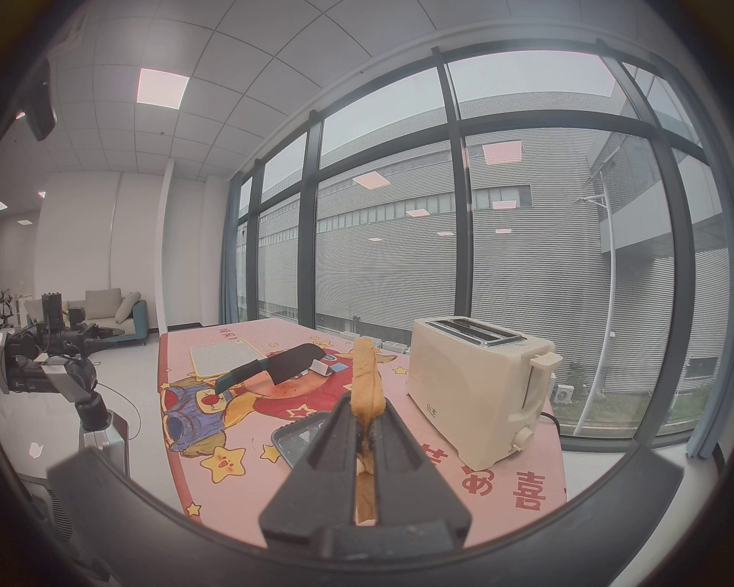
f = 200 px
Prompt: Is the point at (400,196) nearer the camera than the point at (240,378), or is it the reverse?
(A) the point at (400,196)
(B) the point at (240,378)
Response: (B)

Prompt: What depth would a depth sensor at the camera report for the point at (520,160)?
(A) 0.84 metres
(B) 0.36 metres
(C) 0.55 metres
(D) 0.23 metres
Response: (A)

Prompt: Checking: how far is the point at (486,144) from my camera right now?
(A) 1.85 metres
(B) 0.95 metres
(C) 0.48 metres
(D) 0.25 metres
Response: (B)

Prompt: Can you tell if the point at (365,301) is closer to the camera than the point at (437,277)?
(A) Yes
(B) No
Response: (B)

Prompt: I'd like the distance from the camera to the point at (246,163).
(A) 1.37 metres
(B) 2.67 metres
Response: (B)

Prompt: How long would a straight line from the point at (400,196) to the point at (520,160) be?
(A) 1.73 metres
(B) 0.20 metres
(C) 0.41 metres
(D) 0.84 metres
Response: (D)

